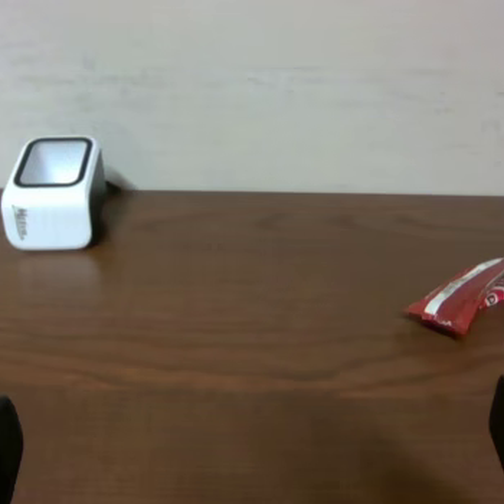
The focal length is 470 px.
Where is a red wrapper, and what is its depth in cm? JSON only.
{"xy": [483, 285], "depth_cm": 38.3}
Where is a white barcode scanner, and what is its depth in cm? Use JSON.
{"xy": [54, 195], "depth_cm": 45.7}
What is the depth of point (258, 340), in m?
0.37
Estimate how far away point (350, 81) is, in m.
0.54
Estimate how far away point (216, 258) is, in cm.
47.7
